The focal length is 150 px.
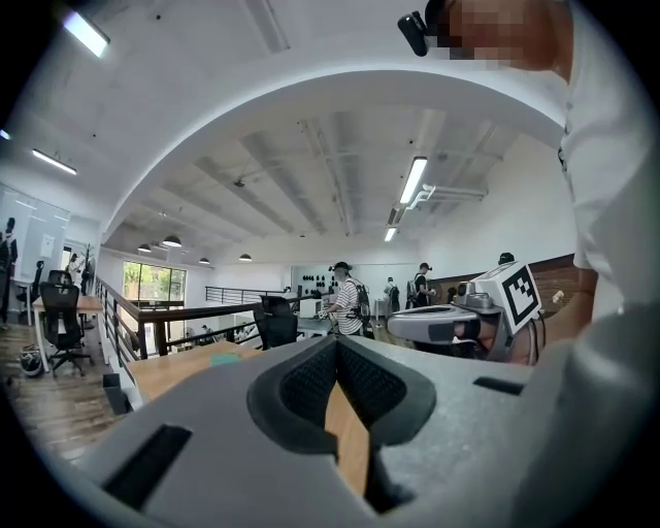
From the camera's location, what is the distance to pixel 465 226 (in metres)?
3.000

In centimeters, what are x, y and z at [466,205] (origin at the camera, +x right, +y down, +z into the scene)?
(319.7, -132.3, 287.4)

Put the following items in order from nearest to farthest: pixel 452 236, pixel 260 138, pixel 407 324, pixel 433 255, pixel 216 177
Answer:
pixel 407 324
pixel 260 138
pixel 216 177
pixel 452 236
pixel 433 255

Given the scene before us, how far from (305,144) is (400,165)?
5.890ft

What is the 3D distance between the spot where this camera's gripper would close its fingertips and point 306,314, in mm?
2234

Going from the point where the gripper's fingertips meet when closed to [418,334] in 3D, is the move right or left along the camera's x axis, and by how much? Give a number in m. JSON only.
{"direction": "right", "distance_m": 0.087}

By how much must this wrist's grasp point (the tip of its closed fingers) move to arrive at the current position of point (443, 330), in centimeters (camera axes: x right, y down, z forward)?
(11.3, 2.1, 2.8)

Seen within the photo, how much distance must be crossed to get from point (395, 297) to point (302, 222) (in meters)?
4.457

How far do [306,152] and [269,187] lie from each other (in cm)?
157.5

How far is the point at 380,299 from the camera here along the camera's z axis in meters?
5.682

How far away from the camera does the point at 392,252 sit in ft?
19.108

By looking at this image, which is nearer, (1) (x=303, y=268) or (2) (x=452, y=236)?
(2) (x=452, y=236)

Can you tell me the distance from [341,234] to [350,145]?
12.950ft

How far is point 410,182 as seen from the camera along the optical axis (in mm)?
2183

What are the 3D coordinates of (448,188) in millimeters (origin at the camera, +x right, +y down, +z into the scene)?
(2003, -1261, 2155)

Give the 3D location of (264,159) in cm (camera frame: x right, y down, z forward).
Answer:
(-131.3, -202.3, 261.4)

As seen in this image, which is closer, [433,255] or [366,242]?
[433,255]

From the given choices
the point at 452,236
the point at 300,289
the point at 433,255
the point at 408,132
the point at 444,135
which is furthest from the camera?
the point at 300,289

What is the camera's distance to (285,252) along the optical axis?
6.214 metres

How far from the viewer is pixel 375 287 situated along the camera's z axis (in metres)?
5.784

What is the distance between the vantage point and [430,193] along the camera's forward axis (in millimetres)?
2285

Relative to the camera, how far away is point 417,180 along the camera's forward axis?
6.974 feet

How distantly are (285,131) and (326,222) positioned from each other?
3742mm

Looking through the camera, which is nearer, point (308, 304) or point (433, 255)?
point (308, 304)

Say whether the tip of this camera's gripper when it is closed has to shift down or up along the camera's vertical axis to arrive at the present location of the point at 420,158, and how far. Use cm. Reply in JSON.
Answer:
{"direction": "up", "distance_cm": 145.5}

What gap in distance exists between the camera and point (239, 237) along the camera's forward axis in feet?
20.854

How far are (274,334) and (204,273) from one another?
24.829 feet
